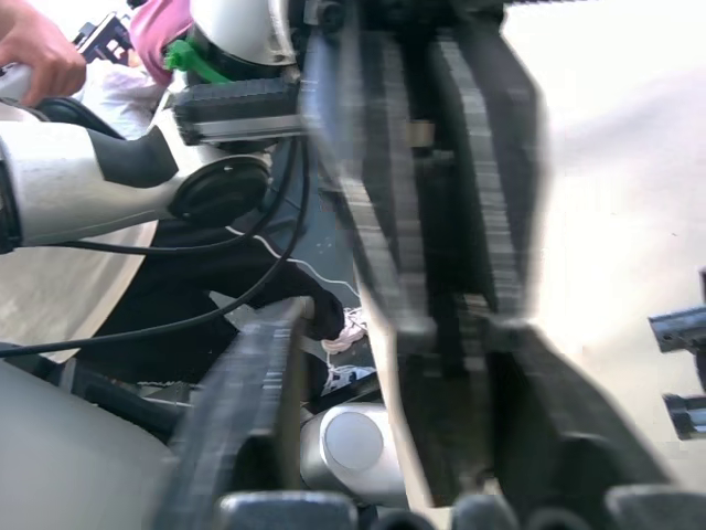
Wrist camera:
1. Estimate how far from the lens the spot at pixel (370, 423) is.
15.6 in
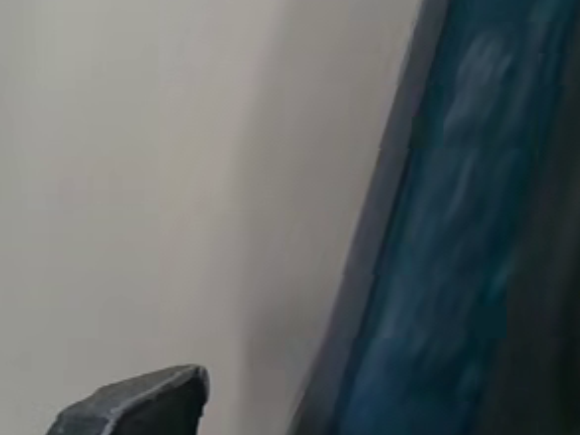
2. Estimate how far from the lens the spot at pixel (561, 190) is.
3.3 in
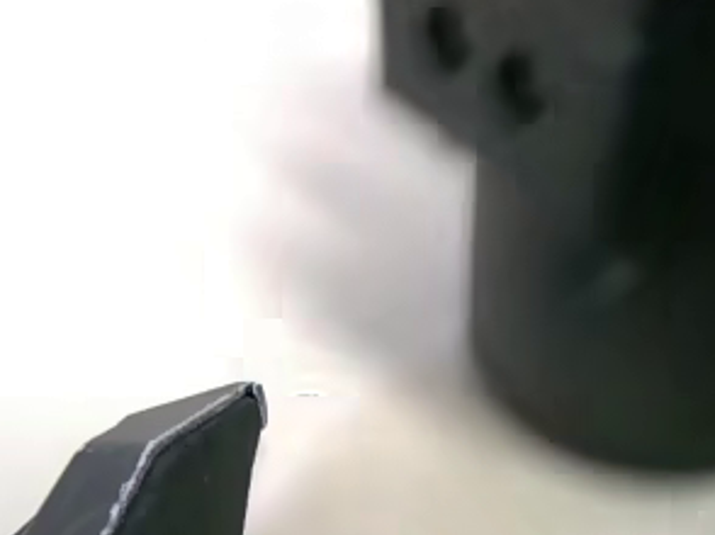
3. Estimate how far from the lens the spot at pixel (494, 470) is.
4.3 in
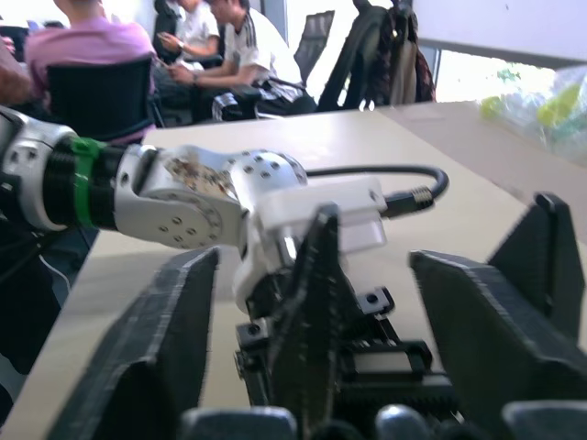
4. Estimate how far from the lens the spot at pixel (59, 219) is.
8.2 in
